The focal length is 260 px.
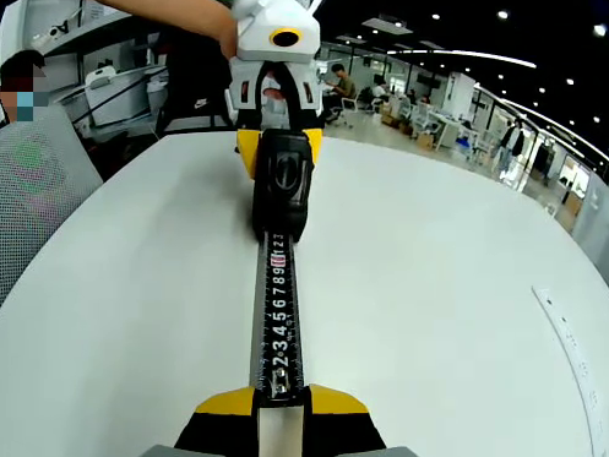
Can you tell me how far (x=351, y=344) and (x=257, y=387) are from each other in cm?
7.0

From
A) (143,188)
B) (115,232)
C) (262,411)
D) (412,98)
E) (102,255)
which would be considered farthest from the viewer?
(412,98)

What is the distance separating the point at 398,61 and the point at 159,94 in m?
5.705

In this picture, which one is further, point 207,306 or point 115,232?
point 115,232

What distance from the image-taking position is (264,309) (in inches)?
5.68

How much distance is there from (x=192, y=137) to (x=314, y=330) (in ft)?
1.585

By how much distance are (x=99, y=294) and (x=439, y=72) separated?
6773mm

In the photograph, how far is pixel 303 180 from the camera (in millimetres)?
206

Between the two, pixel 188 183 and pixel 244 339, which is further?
pixel 188 183

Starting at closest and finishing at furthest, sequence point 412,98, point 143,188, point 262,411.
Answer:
1. point 262,411
2. point 143,188
3. point 412,98

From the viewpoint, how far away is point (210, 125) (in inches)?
41.04

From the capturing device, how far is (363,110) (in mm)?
5093

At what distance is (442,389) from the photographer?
12.7cm

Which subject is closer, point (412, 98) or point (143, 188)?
point (143, 188)

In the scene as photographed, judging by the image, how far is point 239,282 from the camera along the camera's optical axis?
182 mm

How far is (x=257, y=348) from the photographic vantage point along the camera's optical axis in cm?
12.6

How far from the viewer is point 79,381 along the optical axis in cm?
9.0

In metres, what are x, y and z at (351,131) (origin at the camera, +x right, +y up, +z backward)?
(0.754, 1.553, -3.903)

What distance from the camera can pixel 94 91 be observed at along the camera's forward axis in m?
0.878

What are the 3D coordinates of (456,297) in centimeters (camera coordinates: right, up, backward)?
(13.8, -5.7, -19.9)

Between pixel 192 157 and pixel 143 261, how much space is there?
0.253 meters

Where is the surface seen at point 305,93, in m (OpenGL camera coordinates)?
(0.004, 0.138, -0.239)

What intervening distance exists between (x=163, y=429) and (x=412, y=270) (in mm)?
225
